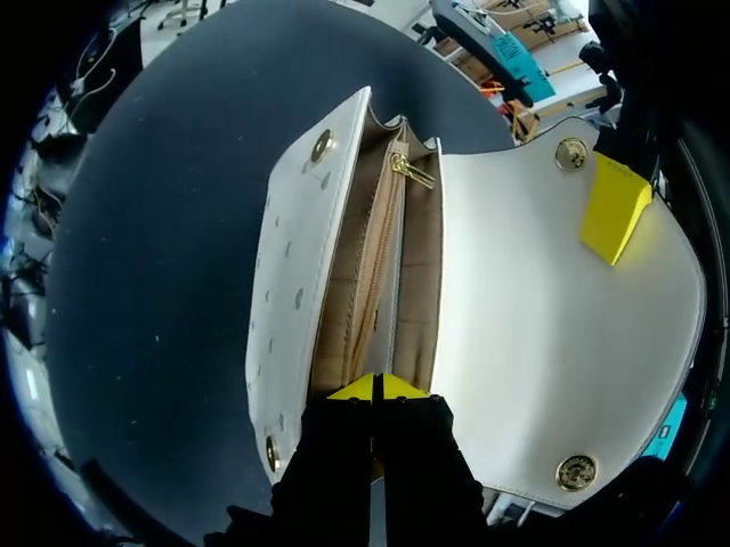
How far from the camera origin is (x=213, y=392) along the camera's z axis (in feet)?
0.475

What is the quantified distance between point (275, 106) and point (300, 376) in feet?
0.810

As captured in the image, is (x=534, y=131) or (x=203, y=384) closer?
(x=203, y=384)

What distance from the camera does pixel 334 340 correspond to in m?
0.097

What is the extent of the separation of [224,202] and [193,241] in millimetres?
40

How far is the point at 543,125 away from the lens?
7.069ft

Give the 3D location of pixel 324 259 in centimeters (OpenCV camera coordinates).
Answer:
(-1.9, -0.9, 8.5)

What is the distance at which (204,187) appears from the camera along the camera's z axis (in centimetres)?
14.9

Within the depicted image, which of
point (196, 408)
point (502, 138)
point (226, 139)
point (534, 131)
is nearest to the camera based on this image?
point (196, 408)

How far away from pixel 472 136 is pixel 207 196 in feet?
1.405

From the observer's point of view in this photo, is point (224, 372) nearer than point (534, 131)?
Yes

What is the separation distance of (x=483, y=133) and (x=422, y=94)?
6.50 inches

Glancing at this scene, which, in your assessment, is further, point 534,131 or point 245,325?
point 534,131

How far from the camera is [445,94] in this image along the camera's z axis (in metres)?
0.336

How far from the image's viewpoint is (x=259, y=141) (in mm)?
174

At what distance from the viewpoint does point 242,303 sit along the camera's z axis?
16.6 cm

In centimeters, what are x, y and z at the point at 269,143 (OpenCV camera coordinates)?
(-10.0, -13.0, 17.9)

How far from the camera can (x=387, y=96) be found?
0.259m

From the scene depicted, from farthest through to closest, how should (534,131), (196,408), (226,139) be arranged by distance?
(534,131) → (226,139) → (196,408)

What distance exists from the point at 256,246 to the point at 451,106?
406mm

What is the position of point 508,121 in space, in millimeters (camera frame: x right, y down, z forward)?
(1689, -2108, 2281)

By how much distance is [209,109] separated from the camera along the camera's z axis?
143mm

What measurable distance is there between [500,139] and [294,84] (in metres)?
0.459
